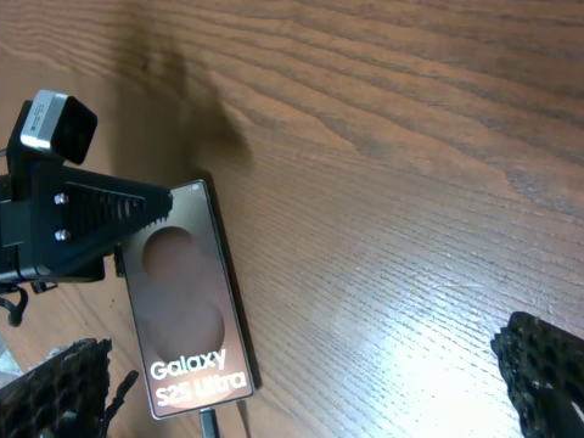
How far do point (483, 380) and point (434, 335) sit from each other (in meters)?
0.029

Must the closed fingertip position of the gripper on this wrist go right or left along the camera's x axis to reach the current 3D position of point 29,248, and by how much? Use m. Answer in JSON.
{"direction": "left", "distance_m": 0.132}

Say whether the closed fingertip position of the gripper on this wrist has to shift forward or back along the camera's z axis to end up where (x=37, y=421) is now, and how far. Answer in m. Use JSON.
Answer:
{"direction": "back", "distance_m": 0.027}

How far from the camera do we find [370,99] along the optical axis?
0.712ft

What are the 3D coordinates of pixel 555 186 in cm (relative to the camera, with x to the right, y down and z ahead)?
(11.2, -1.4, 16.8)

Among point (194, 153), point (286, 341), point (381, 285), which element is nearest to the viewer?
point (381, 285)

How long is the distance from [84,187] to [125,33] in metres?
0.209

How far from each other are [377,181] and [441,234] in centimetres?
4.4

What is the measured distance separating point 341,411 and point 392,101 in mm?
184

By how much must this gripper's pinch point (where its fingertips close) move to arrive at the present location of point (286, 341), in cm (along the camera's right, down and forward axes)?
(-0.3, 4.7, 16.9)

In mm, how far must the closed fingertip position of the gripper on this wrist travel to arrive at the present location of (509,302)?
132

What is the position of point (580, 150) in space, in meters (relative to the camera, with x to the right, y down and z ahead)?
(0.119, -0.028, 0.161)

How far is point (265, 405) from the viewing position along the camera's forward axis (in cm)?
27.8

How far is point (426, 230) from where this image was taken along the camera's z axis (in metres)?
0.202

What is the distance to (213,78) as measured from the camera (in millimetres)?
292

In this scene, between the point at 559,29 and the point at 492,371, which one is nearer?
the point at 559,29

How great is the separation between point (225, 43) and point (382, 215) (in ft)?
0.564

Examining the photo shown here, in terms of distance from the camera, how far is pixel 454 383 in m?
0.198

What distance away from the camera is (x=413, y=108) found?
203 millimetres

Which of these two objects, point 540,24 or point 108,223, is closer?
point 540,24

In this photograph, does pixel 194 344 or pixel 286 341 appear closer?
pixel 286 341

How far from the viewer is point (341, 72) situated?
227mm

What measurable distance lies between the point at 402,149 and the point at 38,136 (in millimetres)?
222

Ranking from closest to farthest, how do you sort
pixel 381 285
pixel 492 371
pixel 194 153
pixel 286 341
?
pixel 492 371 → pixel 381 285 → pixel 286 341 → pixel 194 153

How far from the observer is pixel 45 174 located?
218 mm

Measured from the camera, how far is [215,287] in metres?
0.284

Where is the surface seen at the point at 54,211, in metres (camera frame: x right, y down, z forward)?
(-0.126, -0.004, 0.208)
